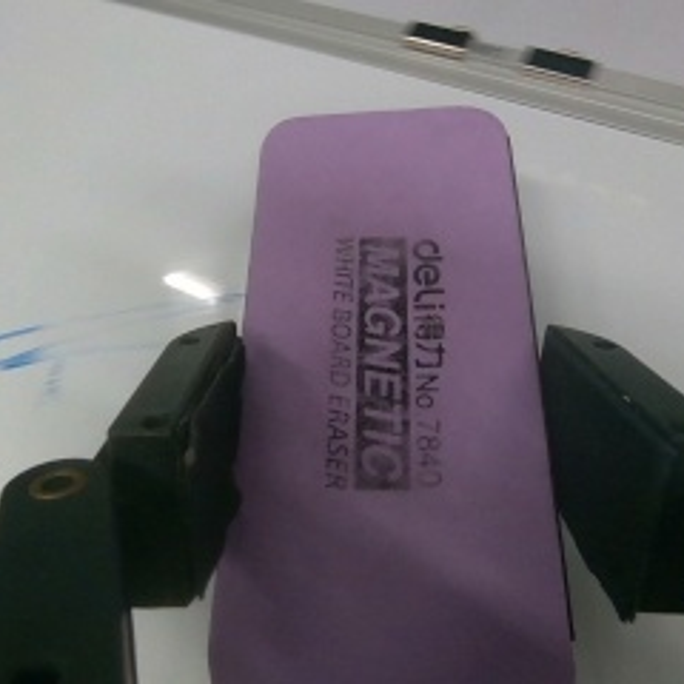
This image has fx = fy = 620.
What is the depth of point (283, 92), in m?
0.17
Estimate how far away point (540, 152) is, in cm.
15.4
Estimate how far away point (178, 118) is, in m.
0.17
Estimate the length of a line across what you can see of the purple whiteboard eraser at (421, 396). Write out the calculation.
True size ≈ 4.1 cm
Edge pixels: (246, 396), (537, 396)
Apparent size = 537 − 246 = 291 px
